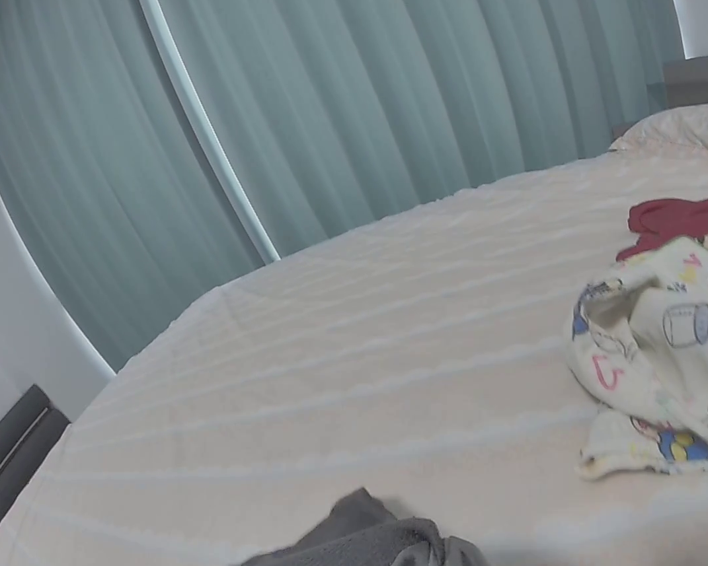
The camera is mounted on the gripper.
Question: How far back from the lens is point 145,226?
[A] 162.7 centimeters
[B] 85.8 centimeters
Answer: A

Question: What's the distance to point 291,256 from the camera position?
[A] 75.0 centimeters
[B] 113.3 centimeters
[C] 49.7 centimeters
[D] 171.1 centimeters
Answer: B

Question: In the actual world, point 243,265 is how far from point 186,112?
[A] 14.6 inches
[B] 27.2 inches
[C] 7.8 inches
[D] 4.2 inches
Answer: B

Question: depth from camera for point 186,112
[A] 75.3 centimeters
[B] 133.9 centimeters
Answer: B

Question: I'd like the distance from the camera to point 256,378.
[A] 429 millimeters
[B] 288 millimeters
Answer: A

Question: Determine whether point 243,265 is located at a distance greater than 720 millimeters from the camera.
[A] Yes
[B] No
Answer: A

